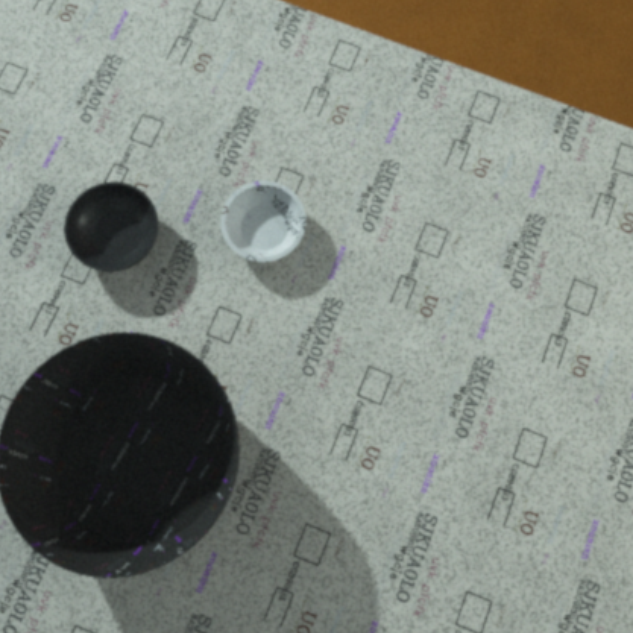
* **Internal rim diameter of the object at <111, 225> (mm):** 83
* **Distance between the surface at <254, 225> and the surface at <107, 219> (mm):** 144
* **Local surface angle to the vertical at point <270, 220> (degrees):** 90
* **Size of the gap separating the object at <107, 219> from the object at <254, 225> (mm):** 58
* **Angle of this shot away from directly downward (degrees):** 12
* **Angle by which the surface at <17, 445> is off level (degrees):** 81
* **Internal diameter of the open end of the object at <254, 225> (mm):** 72
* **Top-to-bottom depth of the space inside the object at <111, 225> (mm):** 25
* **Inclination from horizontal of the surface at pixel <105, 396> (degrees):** 0
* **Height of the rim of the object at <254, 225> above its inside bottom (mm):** 19
